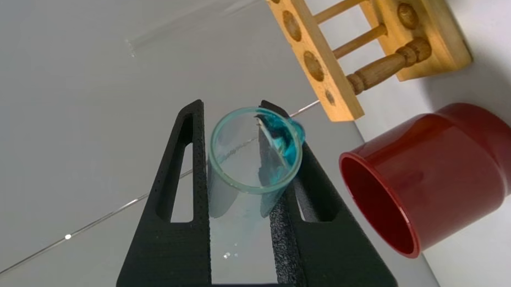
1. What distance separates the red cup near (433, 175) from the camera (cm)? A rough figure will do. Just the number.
21
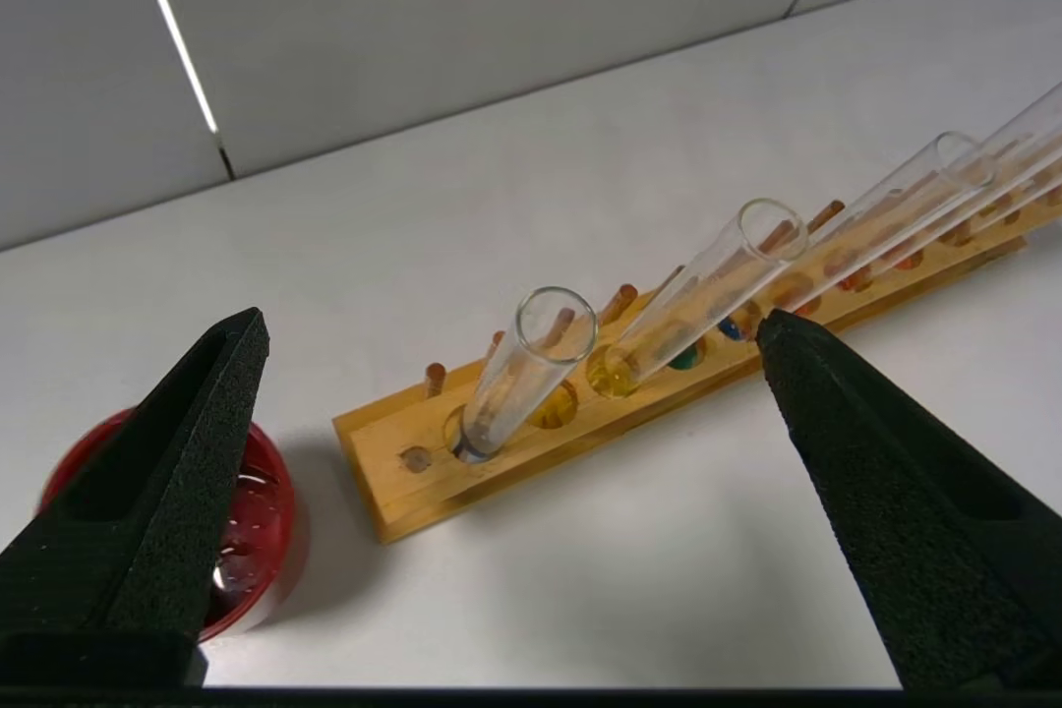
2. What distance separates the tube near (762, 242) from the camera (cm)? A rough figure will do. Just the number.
15
